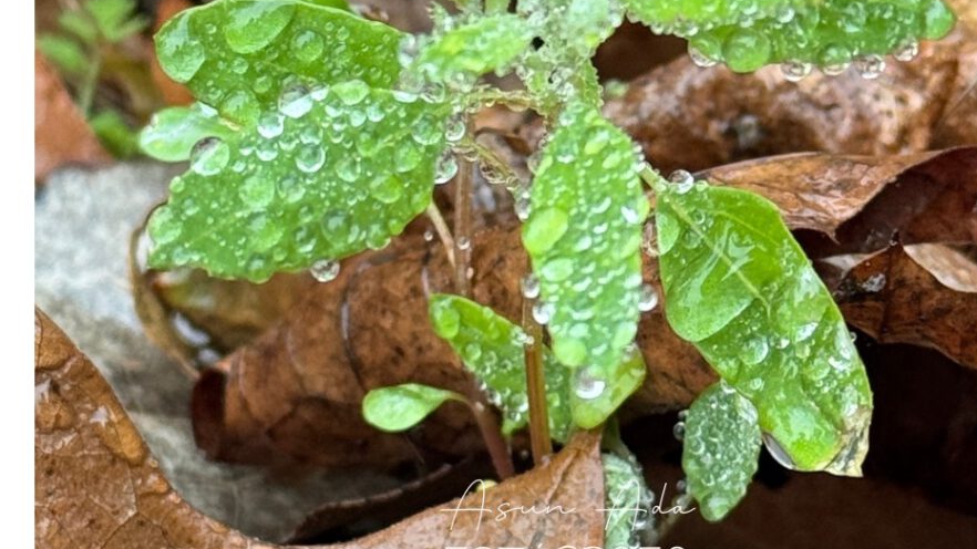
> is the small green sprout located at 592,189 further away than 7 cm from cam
yes
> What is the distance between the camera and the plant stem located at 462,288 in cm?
17.1 cm
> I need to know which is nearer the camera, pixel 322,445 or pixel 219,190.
pixel 219,190
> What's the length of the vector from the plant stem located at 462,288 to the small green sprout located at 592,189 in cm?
2.9 cm
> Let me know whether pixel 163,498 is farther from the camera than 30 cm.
no
